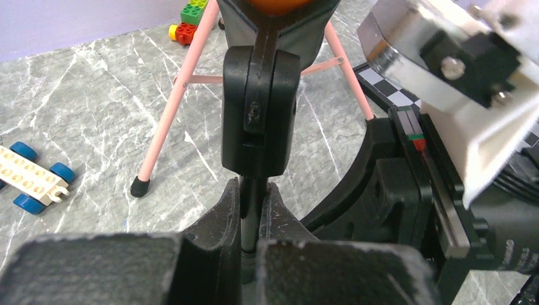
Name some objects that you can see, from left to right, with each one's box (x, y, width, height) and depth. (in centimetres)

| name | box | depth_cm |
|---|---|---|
| pink metal stand | [138, 0, 236, 182] | 29.5 |
| red toy block | [175, 22, 23, 24] | 50.4 |
| green toy block | [181, 4, 23, 22] | 50.2 |

